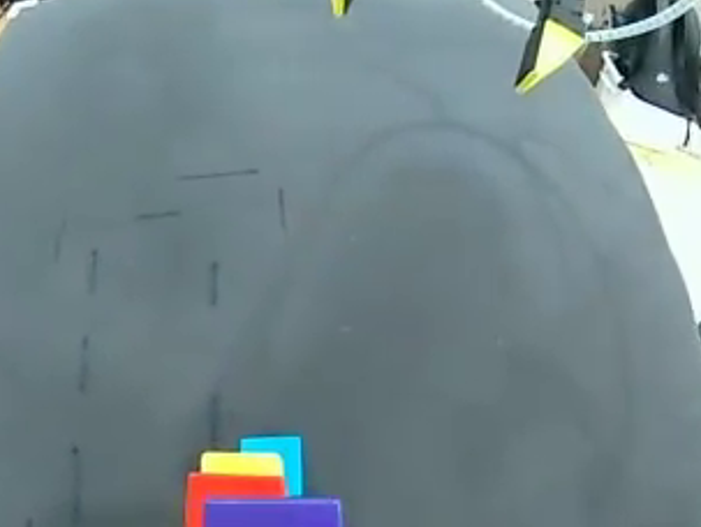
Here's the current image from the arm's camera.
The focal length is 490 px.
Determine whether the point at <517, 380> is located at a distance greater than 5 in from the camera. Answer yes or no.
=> yes
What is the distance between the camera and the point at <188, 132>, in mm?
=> 367 mm
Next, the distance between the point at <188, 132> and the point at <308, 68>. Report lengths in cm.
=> 12.9 cm
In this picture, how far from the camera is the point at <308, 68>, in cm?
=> 42.1 cm
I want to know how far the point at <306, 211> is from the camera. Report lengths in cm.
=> 33.7 cm
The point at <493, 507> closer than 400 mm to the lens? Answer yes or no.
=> yes
